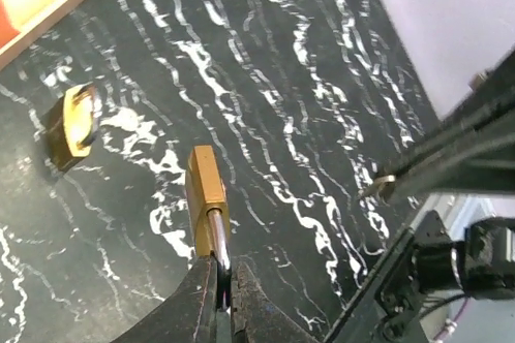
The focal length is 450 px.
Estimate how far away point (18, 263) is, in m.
0.30
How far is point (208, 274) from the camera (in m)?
0.12
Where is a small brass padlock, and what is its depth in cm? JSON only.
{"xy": [74, 116], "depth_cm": 29.9}
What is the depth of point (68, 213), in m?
0.33
